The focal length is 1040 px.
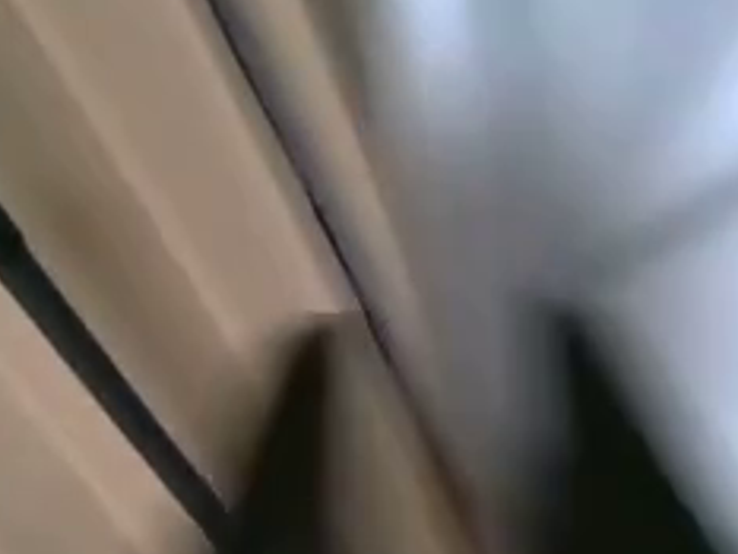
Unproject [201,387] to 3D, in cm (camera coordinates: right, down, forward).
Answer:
(-15.9, 10.4, 94.8)

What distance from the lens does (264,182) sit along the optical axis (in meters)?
0.780

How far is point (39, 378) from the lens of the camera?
857 mm

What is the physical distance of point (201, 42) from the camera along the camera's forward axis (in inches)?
27.49

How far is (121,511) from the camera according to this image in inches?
39.56

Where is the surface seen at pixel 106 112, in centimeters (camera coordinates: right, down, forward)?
(-19.8, -12.0, 78.0)

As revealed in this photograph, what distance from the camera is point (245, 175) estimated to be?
2.569ft

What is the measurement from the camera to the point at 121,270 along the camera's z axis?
2.774ft

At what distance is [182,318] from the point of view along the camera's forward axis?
909 millimetres

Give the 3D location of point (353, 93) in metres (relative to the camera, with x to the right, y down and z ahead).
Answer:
(-0.015, -0.131, 0.776)

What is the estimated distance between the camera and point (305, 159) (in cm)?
80.4

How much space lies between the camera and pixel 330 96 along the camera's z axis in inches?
30.07
